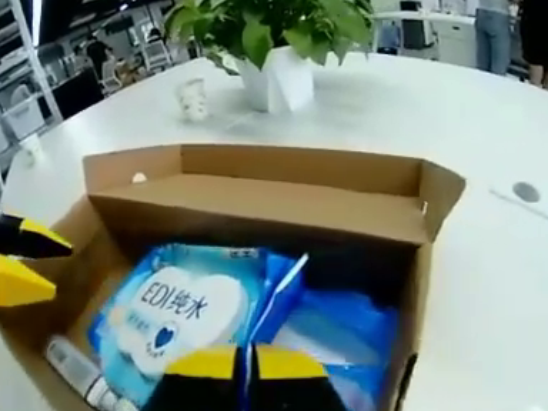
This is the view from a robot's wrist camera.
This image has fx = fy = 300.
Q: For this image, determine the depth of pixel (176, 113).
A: 71.9 centimeters
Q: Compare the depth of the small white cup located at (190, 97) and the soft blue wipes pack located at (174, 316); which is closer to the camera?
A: The soft blue wipes pack
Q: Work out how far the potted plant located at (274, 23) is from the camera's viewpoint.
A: 42.6 centimeters
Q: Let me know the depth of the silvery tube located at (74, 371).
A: 16.5 centimeters
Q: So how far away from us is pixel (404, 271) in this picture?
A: 15.1 centimeters
